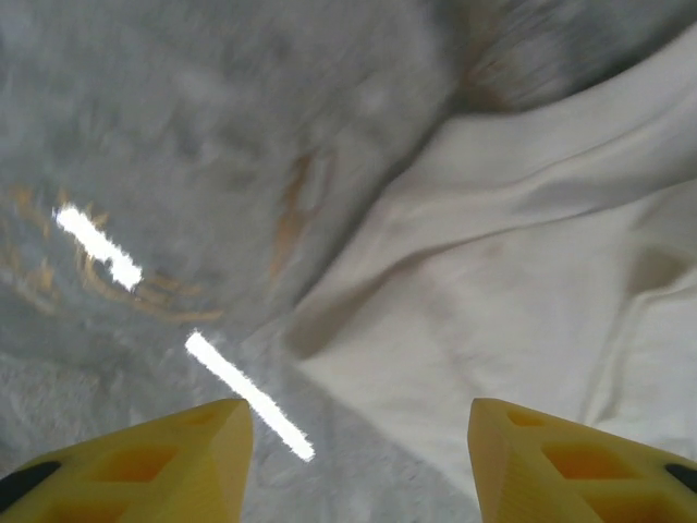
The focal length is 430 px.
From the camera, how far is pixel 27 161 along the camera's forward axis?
12.9cm

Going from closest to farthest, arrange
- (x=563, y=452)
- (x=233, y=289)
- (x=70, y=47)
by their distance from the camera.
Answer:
(x=563, y=452), (x=70, y=47), (x=233, y=289)

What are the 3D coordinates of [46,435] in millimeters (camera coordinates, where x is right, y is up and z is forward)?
(-122, -69, 168)

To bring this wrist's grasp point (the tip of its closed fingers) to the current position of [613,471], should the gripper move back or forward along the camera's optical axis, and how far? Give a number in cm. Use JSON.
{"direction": "back", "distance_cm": 2.8}

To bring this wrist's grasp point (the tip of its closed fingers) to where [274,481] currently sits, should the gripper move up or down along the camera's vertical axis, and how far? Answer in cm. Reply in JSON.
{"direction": "down", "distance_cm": 6.7}

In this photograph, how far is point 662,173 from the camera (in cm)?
16.8

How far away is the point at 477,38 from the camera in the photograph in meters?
0.137

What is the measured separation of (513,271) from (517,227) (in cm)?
1.9

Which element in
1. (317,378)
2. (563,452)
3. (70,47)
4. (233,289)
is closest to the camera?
(563,452)

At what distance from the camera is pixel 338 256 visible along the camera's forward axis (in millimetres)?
159

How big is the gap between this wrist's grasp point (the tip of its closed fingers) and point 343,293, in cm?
7.6

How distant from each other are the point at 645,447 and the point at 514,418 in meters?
0.020

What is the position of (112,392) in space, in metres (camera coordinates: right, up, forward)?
(-0.094, -0.051, 0.166)

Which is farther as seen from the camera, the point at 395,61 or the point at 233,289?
the point at 233,289

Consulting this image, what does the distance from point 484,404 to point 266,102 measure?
107 mm

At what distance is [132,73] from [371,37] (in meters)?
0.073

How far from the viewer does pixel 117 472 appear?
0.223 feet

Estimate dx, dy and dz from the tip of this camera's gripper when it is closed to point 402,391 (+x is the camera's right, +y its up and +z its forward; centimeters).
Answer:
(2.0, -2.2, 9.6)

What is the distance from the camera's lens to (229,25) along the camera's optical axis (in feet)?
0.408

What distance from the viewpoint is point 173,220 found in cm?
14.4

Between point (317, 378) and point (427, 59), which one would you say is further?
point (317, 378)

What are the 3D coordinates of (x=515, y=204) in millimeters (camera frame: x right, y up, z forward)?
(62, 22, 162)

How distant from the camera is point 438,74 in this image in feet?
0.457

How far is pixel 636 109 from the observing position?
0.155m

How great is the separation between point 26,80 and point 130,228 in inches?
1.96

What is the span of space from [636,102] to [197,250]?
0.548 ft

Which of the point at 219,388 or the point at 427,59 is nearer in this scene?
the point at 427,59
